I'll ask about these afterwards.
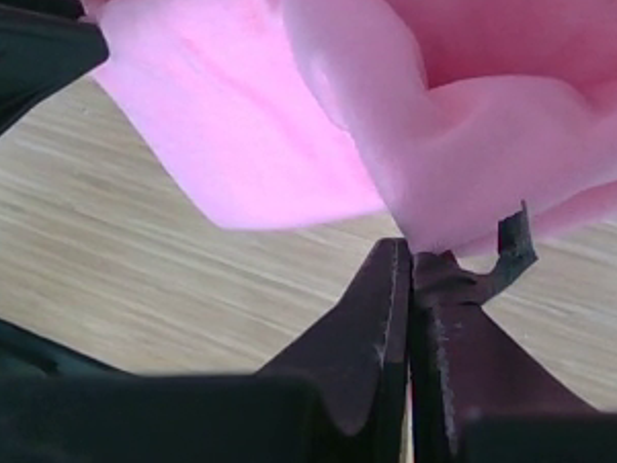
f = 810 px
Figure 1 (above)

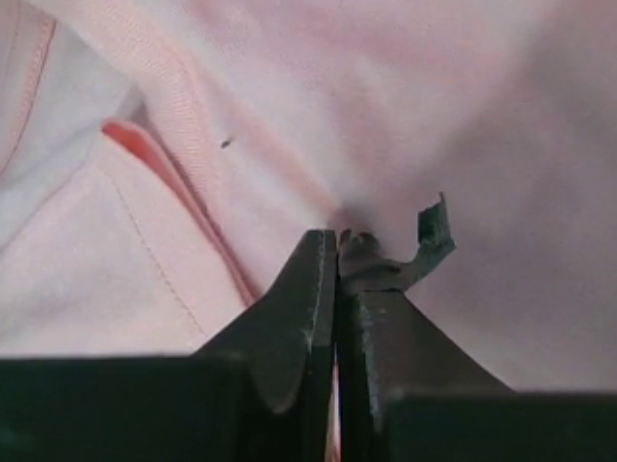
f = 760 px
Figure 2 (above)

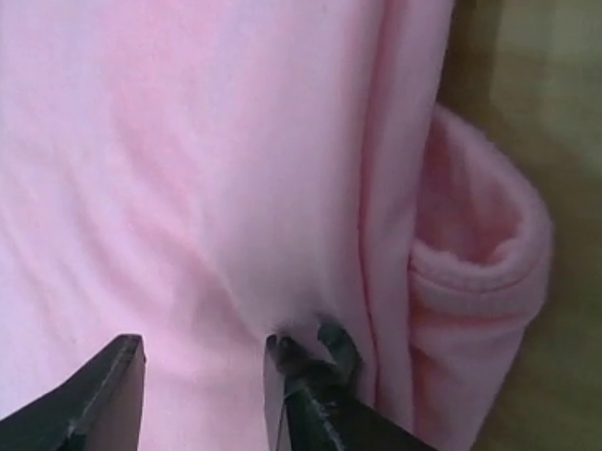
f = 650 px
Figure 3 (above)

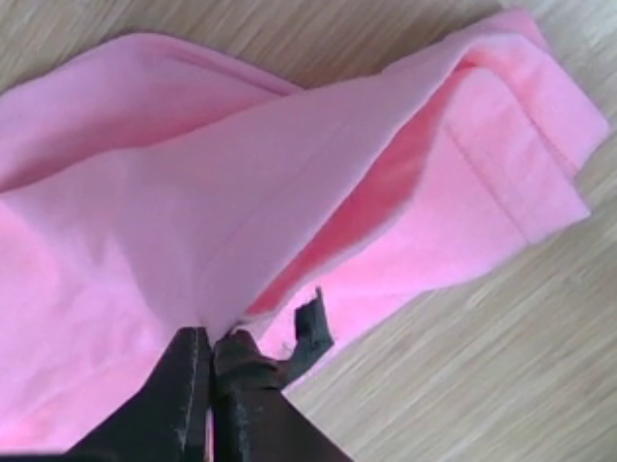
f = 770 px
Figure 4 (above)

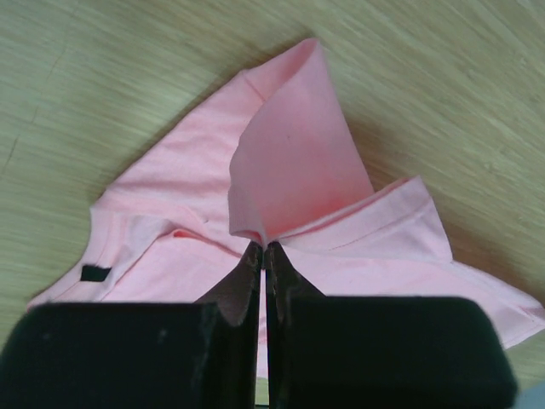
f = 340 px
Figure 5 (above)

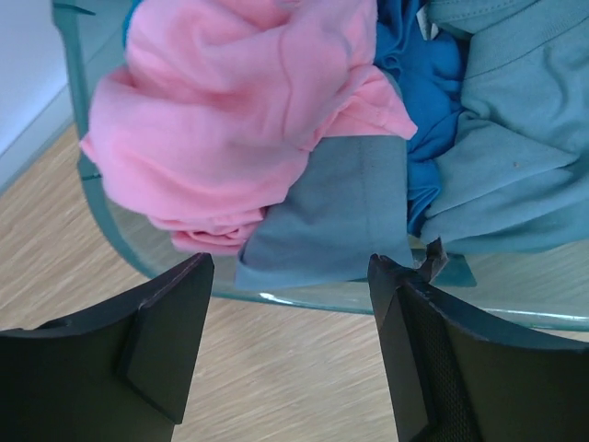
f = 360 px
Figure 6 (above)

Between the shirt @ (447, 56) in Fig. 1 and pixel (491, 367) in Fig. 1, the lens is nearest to pixel (491, 367) in Fig. 1.
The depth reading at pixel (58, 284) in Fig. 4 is 29.2 cm.
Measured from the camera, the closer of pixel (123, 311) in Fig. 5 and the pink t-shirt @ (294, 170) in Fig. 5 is pixel (123, 311) in Fig. 5.
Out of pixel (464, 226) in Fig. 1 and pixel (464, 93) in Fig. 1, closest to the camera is pixel (464, 226) in Fig. 1.
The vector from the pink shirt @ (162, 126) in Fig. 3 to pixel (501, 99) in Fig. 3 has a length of 8.6 cm.
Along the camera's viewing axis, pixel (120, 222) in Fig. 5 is 25.1 cm out.
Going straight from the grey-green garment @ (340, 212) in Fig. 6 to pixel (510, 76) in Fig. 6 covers 11.4 cm.
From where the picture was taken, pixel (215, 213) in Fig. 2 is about 16.9 cm away.
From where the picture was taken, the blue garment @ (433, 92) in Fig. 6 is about 19.3 cm away.
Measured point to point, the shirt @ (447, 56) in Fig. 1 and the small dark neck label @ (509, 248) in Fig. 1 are 9.3 cm apart.
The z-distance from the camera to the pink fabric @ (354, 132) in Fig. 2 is 14.5 cm.
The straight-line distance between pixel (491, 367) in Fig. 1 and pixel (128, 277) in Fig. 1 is 36.4 cm.
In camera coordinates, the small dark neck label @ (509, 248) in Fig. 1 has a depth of 14.7 cm.
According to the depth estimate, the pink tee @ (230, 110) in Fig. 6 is 18.9 cm from the camera.
